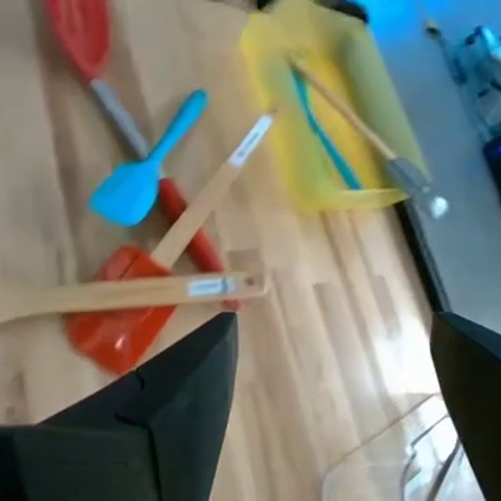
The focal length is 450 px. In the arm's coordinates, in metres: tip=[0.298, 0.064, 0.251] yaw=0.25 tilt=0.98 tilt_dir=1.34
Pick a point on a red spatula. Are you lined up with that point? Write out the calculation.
Red spatula: pixel (124, 327)
Going straight down, the gripper lands at: (91, 424)
Error right in the picture ≈ 0.007 m
Error up in the picture ≈ 0.066 m
Picture right, in the arm's axes = (cos(yaw), sin(yaw)) = (cos(0.25), sin(0.25)) = (0.969, 0.247)
Picture up, in the arm's axes = (-sin(yaw), cos(yaw)) = (-0.247, 0.969)
Move = error right * picture right + error up * picture up = 0.007 * (0.969, 0.247) + 0.066 * (-0.247, 0.969) = (-0.010, 0.066) m
Goal = tip + move = (0.298, 0.064) + (-0.010, 0.066) = (0.288, 0.130) m
Length of the move = sqrt((-0.010)^2 + 0.066^2) = 0.067 m
Lined up (within 0.02 m)? 0.067 >= 0.02, so no
